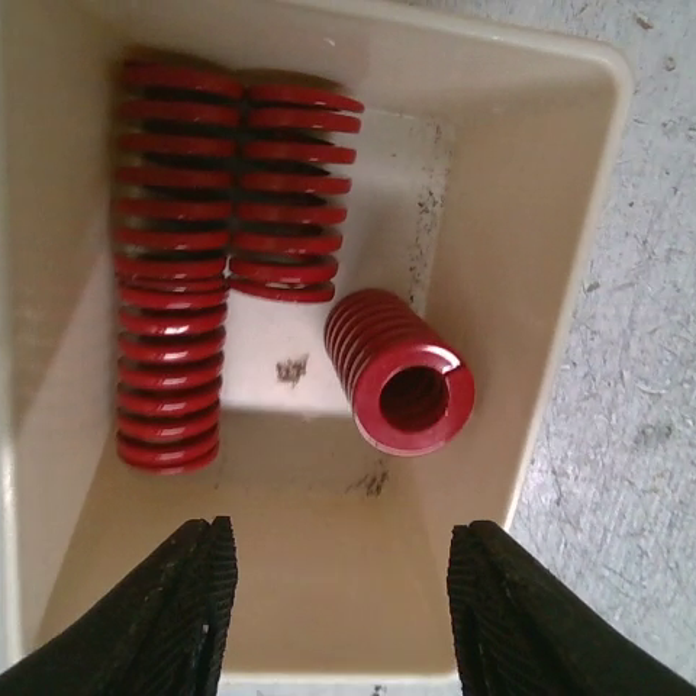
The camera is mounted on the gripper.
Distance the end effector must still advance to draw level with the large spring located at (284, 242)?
Approx. 6.6 centimeters

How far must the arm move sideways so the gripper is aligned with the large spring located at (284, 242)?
Left 1.6 centimeters

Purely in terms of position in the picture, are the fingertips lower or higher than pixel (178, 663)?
Higher

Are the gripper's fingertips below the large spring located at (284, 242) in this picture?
Yes

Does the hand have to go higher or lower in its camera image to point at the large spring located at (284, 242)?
Up

